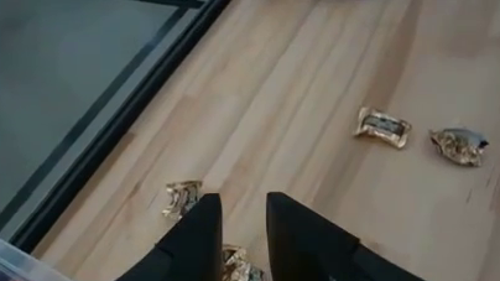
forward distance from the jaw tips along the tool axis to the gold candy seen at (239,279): 0.181 meters
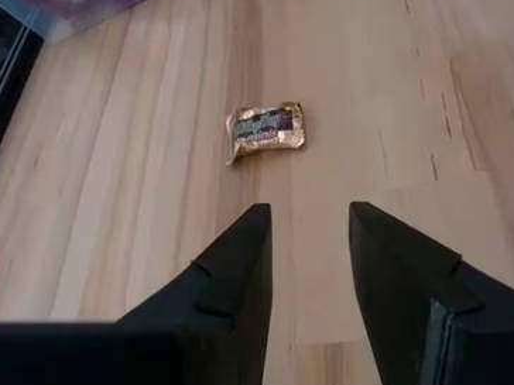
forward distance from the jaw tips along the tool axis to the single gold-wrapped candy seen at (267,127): 0.151 meters
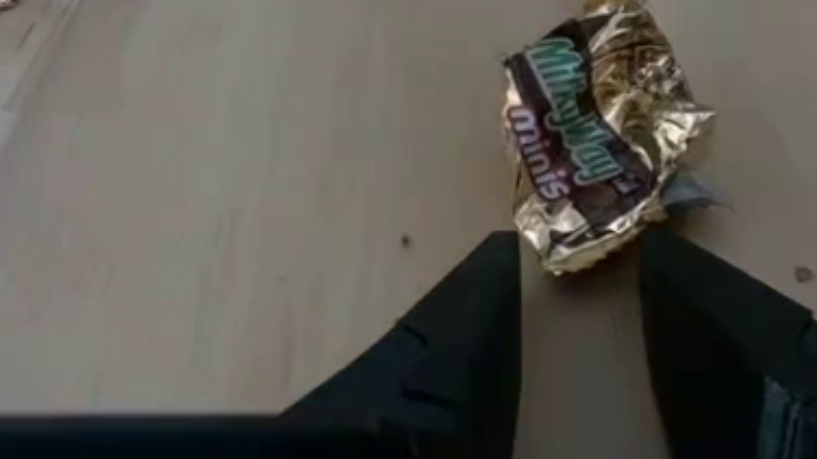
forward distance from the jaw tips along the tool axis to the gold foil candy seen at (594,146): 0.007 meters
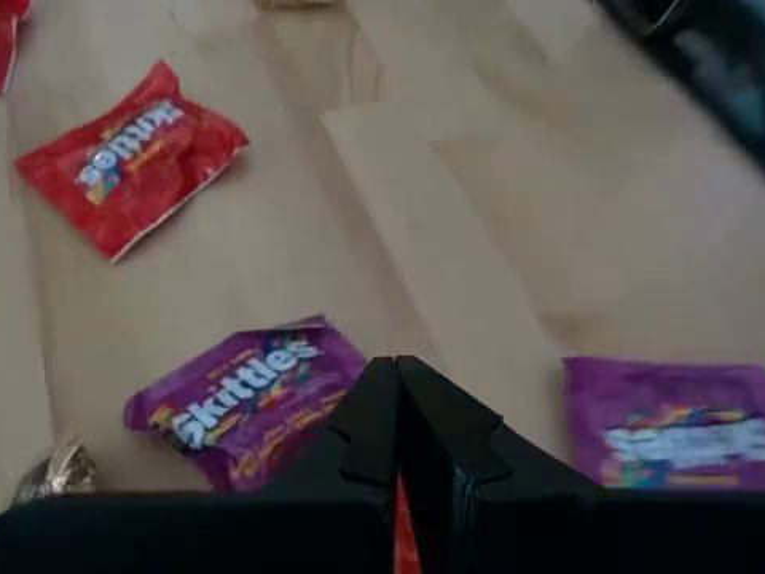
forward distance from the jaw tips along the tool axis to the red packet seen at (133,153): 0.129 meters
